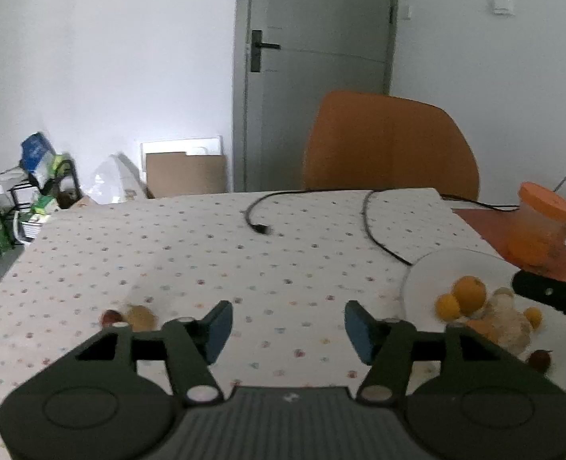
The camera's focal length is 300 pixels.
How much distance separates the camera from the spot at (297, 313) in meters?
About 0.27 meters.
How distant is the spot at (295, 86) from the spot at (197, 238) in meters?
My estimate is 1.40 meters.
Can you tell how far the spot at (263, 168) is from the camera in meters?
Looks like 1.72 meters.
